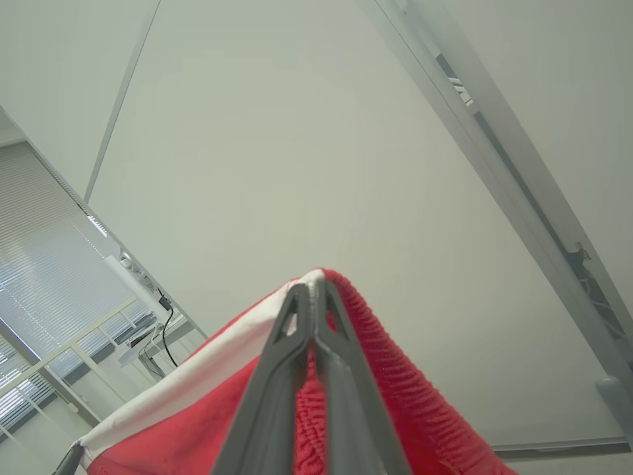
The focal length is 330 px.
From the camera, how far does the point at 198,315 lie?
3.294 ft

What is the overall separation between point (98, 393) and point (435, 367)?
2.519 meters

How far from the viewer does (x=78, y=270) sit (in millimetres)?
2327

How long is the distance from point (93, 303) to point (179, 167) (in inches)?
86.33

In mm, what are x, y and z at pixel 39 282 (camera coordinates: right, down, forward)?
(-1907, 307, 2140)

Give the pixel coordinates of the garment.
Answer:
(414,410)

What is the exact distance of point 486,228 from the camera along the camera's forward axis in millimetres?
503

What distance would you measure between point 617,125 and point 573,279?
0.217m

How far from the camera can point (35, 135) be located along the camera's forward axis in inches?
36.87

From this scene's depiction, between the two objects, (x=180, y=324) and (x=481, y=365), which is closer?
(x=481, y=365)

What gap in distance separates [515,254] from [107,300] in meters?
2.729

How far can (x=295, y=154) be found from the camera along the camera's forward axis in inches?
23.45

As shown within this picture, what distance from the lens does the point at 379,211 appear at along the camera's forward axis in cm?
57.1

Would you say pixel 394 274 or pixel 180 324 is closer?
pixel 394 274

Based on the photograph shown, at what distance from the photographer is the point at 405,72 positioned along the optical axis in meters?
0.463

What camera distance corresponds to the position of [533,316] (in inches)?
20.83

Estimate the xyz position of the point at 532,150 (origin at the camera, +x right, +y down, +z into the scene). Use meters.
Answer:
(0.284, -0.114, 0.439)

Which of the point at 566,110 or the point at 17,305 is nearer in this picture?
the point at 566,110
